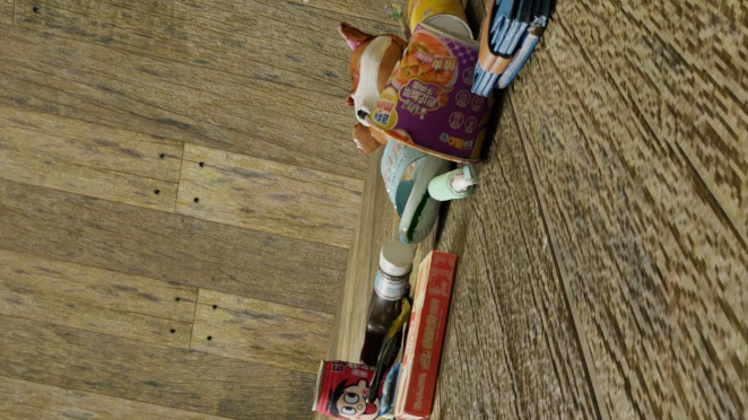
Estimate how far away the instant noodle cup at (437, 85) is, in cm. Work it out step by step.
Edges: (366, 116), (481, 156)
True span across the view ≈ 10.6 cm
Span in the image = √((481 − 366)² + (156 − 116)²) = 122 px
Focal length ≈ 1040 px
Depth = focal length × true span / span in the image = 1040 × 10.6 / 122 = 90.4 cm
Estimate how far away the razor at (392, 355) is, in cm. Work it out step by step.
Edges: (405, 297), (374, 400)
True span across the view ≈ 11.6 cm
Span in the image = √((405 − 374)² + (400 − 297)²) = 108 px
Depth = focal length × true span / span in the image = 1040 × 11.6 / 108 = 111.7 cm
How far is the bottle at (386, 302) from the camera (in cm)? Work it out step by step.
Edges: (397, 239), (373, 365)
True span across the view ≈ 14.7 cm
Span in the image = √((397 − 373)² + (365 − 239)²) = 128 px
Depth = focal length × true span / span in the image = 1040 × 14.7 / 128 = 119.4 cm
